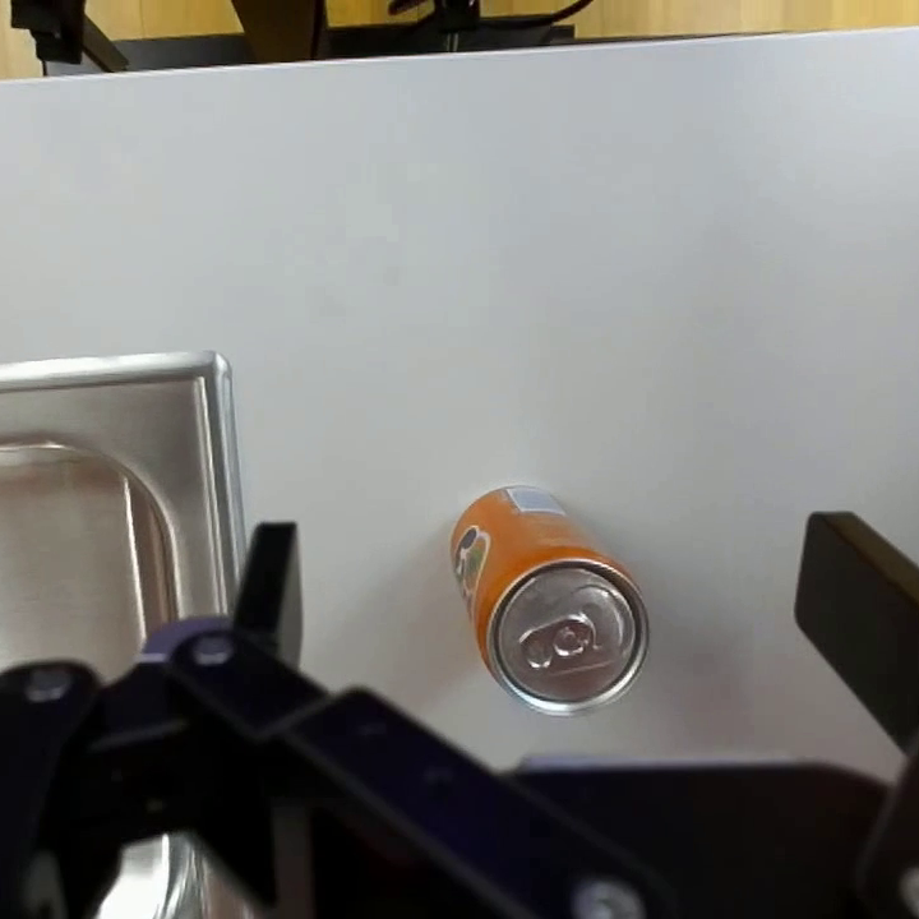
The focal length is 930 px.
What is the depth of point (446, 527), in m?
0.402
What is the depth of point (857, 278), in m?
0.384
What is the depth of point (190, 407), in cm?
38.7
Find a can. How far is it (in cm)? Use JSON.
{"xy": [550, 595], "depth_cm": 30.3}
